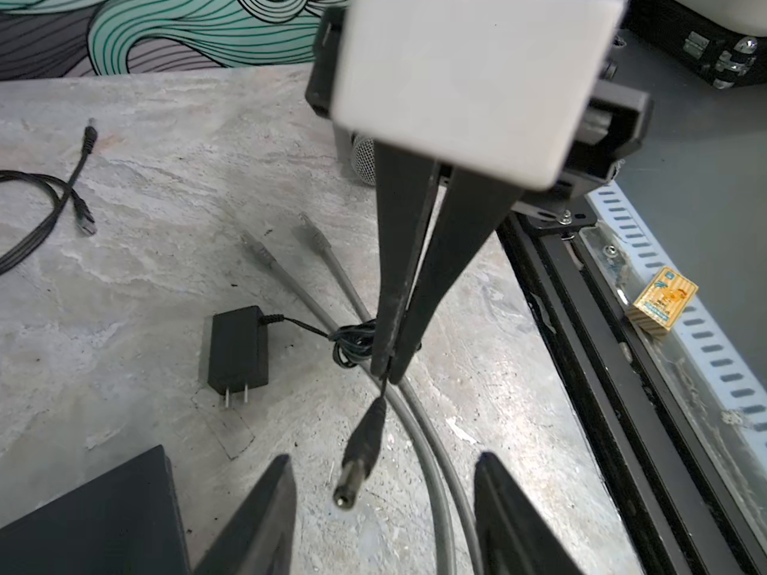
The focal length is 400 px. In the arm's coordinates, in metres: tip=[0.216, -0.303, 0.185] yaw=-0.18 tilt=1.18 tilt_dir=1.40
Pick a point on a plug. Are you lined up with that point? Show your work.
Plug: at (357, 463)
Where the gripper would land if it went straight down: (381, 475)
Gap right in the picture ≈ -0.006 m
Gap up in the picture ≈ 0.003 m
Picture right, in the arm's axes = (cos(yaw), sin(yaw)) = (cos(-0.18), sin(-0.18)) = (0.984, -0.179)
Picture up, in the arm's axes = (-sin(yaw), cos(yaw)) = (0.179, 0.984)
Move = gap right * picture right + gap up * picture up = -0.006 * (0.984, -0.179) + 0.003 * (0.179, 0.984) = (-0.005, 0.004) m
New position = tip + move = (0.216, -0.303) + (-0.005, 0.004) = (0.211, -0.299) m
Distance to move = sqrt((-0.005)^2 + 0.004^2) = 0.006 m
Lined up (within 0.02 m)? 0.006 < 0.02, so yes
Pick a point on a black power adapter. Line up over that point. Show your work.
Black power adapter: at (237, 348)
Where the gripper would land if it went straight down: (381, 475)
Gap right in the picture ≈ -0.104 m
Gap up in the picture ≈ 0.109 m
Picture right, in the arm's axes = (cos(yaw), sin(yaw)) = (cos(-0.18), sin(-0.18)) = (0.984, -0.179)
Picture up, in the arm's axes = (-sin(yaw), cos(yaw)) = (0.179, 0.984)
Move = gap right * picture right + gap up * picture up = -0.104 * (0.984, -0.179) + 0.109 * (0.179, 0.984) = (-0.083, 0.126) m
New position = tip + move = (0.216, -0.303) + (-0.083, 0.126) = (0.133, -0.177) m
Distance to move = sqrt((-0.083)^2 + 0.126^2) = 0.151 m
Lined up already (within 0.02 m)? 0.151 >= 0.02, so no
